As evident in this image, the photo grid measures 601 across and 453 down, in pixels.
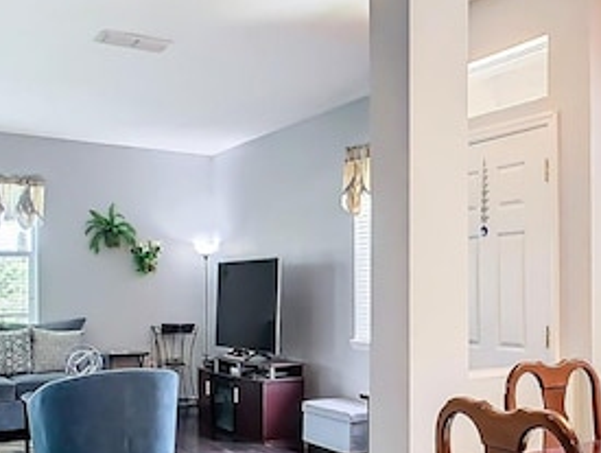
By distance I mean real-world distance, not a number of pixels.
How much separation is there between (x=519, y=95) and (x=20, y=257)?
5695mm

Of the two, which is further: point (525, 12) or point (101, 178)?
point (101, 178)

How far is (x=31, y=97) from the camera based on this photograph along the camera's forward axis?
677 cm

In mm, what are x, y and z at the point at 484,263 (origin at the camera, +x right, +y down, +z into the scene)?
(954, 192, 3978)

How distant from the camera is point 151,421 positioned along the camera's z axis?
4.64 m

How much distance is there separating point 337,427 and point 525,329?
2.37m

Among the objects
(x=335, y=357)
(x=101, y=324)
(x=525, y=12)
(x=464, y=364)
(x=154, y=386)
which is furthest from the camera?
(x=101, y=324)

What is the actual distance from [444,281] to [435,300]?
0.28ft

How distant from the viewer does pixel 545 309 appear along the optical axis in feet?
11.7

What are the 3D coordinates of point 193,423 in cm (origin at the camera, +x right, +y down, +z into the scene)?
(-100, 191, 777)

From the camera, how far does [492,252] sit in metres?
3.92

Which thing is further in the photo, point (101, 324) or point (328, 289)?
point (101, 324)

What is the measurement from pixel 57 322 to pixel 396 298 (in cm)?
585

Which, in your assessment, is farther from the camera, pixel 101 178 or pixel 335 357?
pixel 101 178

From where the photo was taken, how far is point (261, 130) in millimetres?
7684

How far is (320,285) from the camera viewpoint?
6823 mm

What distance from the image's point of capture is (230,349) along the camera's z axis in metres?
7.63

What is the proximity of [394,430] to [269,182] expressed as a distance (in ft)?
16.3

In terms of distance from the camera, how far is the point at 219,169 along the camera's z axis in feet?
29.2

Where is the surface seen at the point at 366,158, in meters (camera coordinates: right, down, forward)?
(0.51, -0.51, 6.02)

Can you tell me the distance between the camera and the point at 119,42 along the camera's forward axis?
5249 millimetres

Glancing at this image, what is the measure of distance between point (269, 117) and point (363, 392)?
2.58 meters

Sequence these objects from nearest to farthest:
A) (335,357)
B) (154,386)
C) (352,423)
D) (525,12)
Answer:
(525,12) < (154,386) < (352,423) < (335,357)
